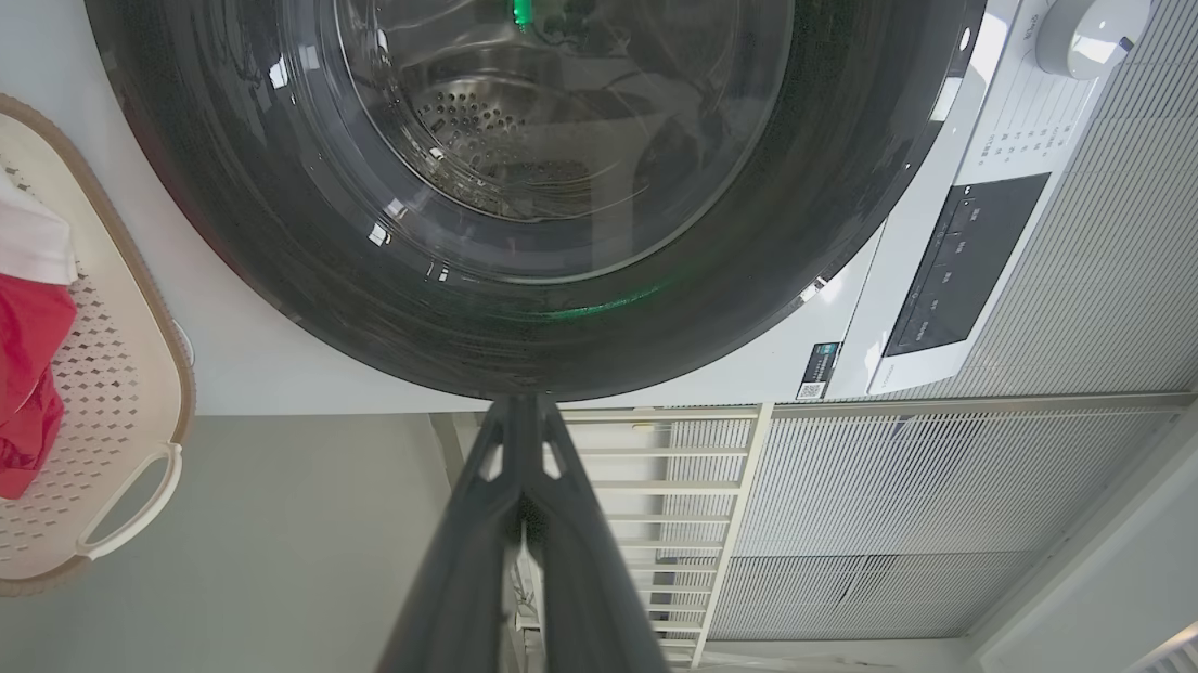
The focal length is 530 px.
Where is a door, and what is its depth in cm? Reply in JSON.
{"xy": [261, 215], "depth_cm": 34.7}
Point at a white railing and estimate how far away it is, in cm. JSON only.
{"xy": [695, 509], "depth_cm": 178.1}
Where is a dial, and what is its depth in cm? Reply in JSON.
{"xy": [1090, 21], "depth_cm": 26.8}
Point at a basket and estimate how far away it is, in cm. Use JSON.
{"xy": [142, 378], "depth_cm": 45.0}
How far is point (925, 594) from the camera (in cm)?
215.3
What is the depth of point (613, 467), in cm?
174.7
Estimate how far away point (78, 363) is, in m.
0.444
